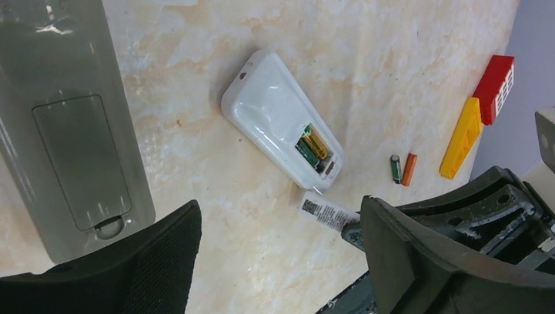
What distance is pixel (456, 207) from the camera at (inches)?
Depth: 9.4 inches.
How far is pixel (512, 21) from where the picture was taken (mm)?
Somewhere near 575 millimetres.
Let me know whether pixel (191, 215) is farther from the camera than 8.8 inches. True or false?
False
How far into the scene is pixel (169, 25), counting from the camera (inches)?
6.6 inches from the camera.
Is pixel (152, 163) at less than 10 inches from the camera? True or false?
True
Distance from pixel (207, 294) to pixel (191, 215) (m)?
They're about 0.141 metres apart.
